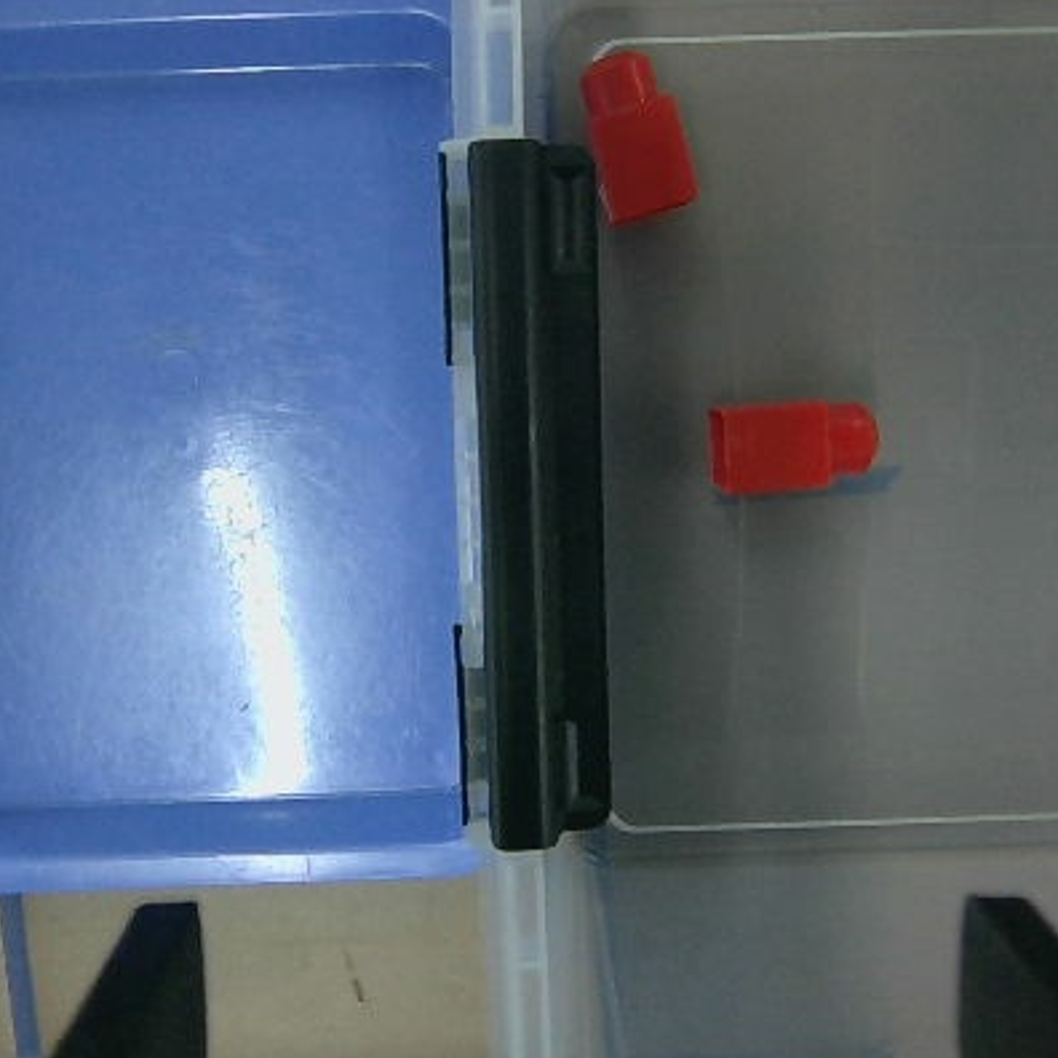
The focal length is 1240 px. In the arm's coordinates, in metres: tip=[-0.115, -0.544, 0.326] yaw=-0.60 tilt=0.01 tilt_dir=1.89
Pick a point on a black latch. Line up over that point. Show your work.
Black latch: at (530, 188)
Spot straight below the gripper: (546, 633)
Error right in the picture ≈ -0.003 m
Error up in the picture ≈ 0.111 m
Picture right, in the arm's axes = (cos(yaw), sin(yaw)) = (cos(-0.60), sin(-0.60)) = (0.825, -0.565)
Picture up, in the arm's axes = (-sin(yaw), cos(yaw)) = (0.565, 0.825)
Move = error right · picture right + error up · picture up = -0.003 · (0.825, -0.565) + 0.111 · (0.565, 0.825) = (0.060, 0.093) m
New position = tip + move = (-0.115, -0.544) + (0.060, 0.093) = (-0.055, -0.451) m
Length of the move = √(0.060² + 0.093²) = 0.111 m
Lined up before the move (within 0.02 m)? 0.111 ≥ 0.02, so no
